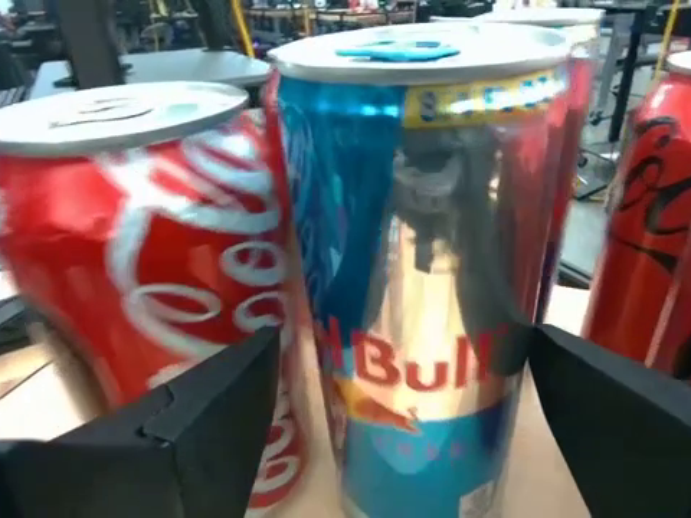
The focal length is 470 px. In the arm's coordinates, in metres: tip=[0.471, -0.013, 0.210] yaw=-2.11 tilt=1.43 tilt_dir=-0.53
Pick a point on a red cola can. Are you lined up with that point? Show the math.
Red cola can: at (131, 215)
Spot straight below the gripper: (413, 341)
Offset right in the picture: about -0.053 m
Offset up in the picture: about -0.006 m (measured in the arm's xy plane; from this camera angle, the point appears above the landing spot)
Picture right, in the arm's axes = (cos(yaw), sin(yaw)) = (cos(-2.11), sin(-2.11)) = (-0.513, -0.858)
Picture up, in the arm's axes = (-sin(yaw), cos(yaw)) = (0.858, -0.513)
Move = offset right * picture right + offset up * picture up = -0.053 * (-0.513, -0.858) + (-0.006) * (0.858, -0.513) = (0.022, 0.049) m
New position = tip + move = (0.471, -0.013) + (0.022, 0.049) = (0.493, 0.036) m
Length of the move = sqrt(0.022^2 + 0.049^2) = 0.054 m
Lined up (within 0.02 m)? 0.054 >= 0.02, so no
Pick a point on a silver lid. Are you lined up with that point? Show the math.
Silver lid: at (128, 115)
Spot straight below the gripper: (413, 341)
Offset right in the picture: about -0.058 m
Offset up in the picture: about 0.014 m
Picture right, in the arm's axes = (cos(yaw), sin(yaw)) = (cos(-2.11), sin(-2.11)) = (-0.513, -0.858)
Picture up, in the arm's axes = (-sin(yaw), cos(yaw)) = (0.858, -0.513)
Move = offset right * picture right + offset up * picture up = -0.058 * (-0.513, -0.858) + 0.014 * (0.858, -0.513) = (0.042, 0.043) m
New position = tip + move = (0.471, -0.013) + (0.042, 0.043) = (0.513, 0.030) m
Length of the move = sqrt(0.042^2 + 0.043^2) = 0.060 m
Lined up (within 0.02 m)? 0.060 >= 0.02, so no
